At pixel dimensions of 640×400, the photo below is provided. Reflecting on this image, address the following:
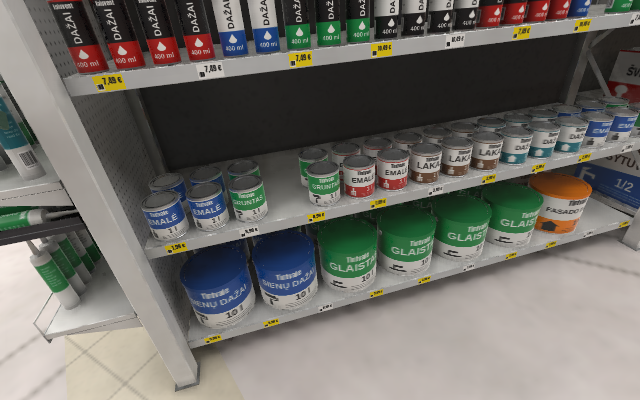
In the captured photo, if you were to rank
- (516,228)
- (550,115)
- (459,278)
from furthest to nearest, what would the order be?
(459,278)
(516,228)
(550,115)

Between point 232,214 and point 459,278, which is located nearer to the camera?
point 232,214

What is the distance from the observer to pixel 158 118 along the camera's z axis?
1353mm

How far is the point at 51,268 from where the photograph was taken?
0.972 metres

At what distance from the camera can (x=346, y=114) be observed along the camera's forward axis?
1574 millimetres

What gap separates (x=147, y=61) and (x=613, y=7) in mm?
1489

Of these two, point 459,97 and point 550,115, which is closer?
point 550,115

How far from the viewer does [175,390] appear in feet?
3.961

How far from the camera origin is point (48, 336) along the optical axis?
38.29 inches

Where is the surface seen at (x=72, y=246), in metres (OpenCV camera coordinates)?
(-0.858, 0.161, 1.093)

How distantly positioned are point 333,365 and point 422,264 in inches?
22.16

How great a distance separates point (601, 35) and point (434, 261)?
1480 millimetres

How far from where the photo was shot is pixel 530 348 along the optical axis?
4.090 feet

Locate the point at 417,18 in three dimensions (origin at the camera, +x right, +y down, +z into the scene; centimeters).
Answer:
(26.9, -50.1, 87.1)

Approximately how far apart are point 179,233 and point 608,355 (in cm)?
163.0

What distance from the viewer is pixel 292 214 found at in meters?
1.073

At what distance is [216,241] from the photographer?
1.023 m

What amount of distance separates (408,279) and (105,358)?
4.441ft

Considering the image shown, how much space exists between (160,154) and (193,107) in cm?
25.7

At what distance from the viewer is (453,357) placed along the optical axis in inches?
48.80

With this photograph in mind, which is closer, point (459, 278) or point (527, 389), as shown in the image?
point (527, 389)

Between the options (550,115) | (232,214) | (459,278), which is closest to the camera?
(232,214)

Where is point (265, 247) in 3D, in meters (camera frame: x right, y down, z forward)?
(-0.227, 0.198, 1.316)
